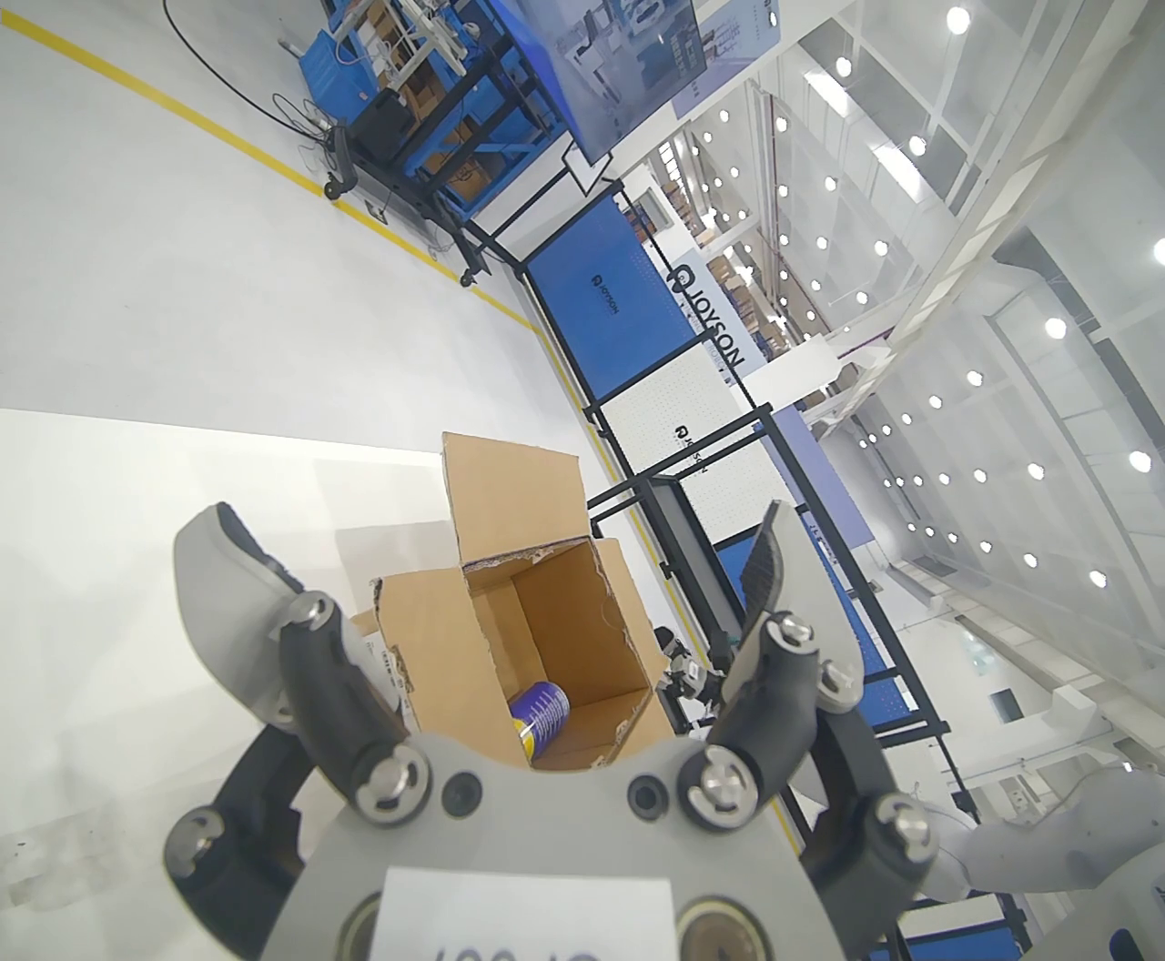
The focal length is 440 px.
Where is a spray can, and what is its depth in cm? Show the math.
Pixel: (540, 713)
Edge pixels: (530, 687), (552, 740)
Size in pixels = √((552 - 530)² + (740 - 687)²) = 57 px
Physical size ≈ 6.6 cm
Distance from the camera = focal length · physical size / size in pixels = 440 · 6.6 / 57 = 50.9 cm
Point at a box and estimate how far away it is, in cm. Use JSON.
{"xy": [562, 629], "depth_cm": 65.4}
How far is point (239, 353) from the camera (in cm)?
122.8
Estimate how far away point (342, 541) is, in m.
0.479
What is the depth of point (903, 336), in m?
4.203
